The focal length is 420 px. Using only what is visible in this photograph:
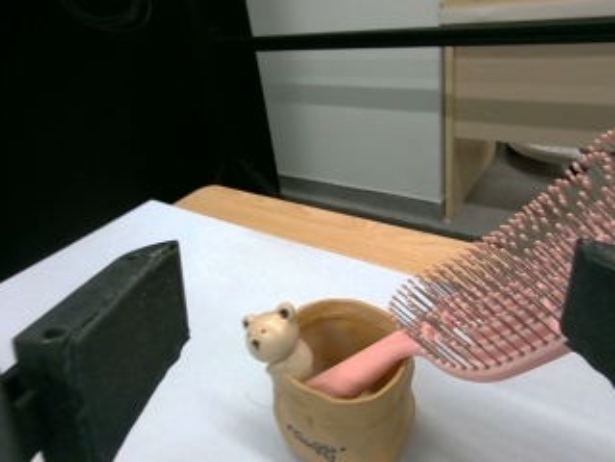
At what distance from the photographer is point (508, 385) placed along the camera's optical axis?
0.266 metres

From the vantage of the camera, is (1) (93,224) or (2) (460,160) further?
(2) (460,160)

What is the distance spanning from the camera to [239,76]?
4.750ft

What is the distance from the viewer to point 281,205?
0.575 m

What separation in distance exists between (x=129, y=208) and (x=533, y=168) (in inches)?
63.72

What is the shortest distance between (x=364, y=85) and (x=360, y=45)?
0.387 meters

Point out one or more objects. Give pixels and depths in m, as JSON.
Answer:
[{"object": "bear-trimmed wooden cup", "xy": [344, 405], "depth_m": 0.192}]

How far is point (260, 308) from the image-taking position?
14.69 inches

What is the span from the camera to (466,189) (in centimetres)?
161.6

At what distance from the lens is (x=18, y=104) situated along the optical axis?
44.11 inches

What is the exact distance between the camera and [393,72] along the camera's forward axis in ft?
4.430

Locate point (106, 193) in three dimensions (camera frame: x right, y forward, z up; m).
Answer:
(-0.634, 1.370, 0.119)

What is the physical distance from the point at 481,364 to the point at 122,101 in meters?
1.414

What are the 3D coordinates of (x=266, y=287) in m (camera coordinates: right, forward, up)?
(-0.038, 0.396, -0.053)

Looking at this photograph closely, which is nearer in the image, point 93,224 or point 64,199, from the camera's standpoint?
point 64,199

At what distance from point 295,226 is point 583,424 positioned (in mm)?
357

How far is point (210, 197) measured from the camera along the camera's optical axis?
2.066 feet

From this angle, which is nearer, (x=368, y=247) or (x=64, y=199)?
(x=368, y=247)
